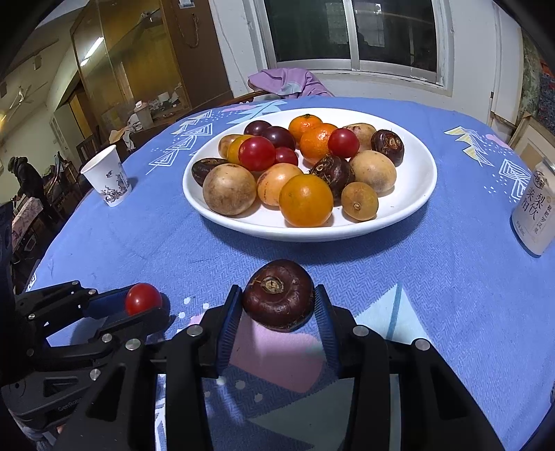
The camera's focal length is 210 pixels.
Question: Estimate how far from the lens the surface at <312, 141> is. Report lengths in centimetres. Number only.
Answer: 18.7

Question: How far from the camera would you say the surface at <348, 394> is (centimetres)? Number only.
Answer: 8.9

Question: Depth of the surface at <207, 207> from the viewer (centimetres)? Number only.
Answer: 16.1

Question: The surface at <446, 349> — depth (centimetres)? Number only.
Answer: 8.8

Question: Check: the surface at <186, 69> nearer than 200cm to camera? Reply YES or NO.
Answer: YES

